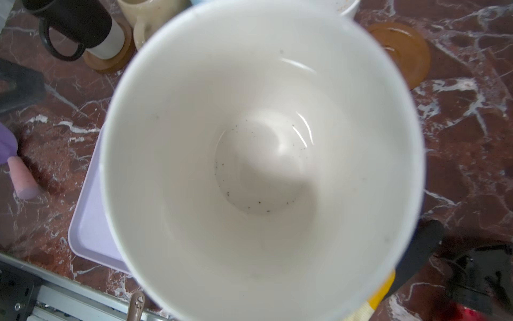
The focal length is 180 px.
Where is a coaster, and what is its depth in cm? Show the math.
Pixel: (403, 42)
Opposite edges: (387, 22), (426, 76)
Span in the image = √((426 - 387)² + (76 - 22)²) = 67 px
Physical span ≈ 9.3 cm
Depth = focal length · physical span / span in the image = 180 · 9.3 / 67 = 25.0 cm
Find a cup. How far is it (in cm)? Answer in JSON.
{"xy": [81, 19], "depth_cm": 27.8}
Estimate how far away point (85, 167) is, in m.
0.325
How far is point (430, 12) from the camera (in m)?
0.269
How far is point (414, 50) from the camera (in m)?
0.253
